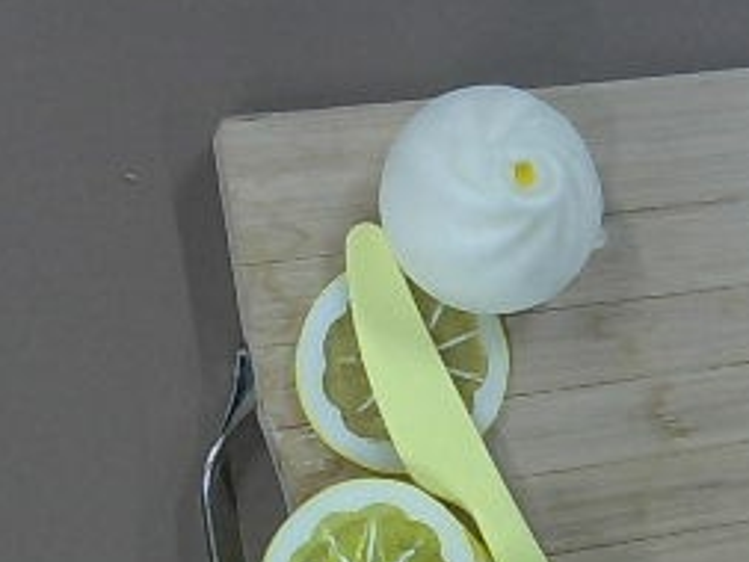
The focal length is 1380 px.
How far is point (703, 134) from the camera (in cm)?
40.0
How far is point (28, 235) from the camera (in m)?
0.371
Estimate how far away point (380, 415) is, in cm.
36.8
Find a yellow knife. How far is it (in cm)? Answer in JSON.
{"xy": [430, 424], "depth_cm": 36.7}
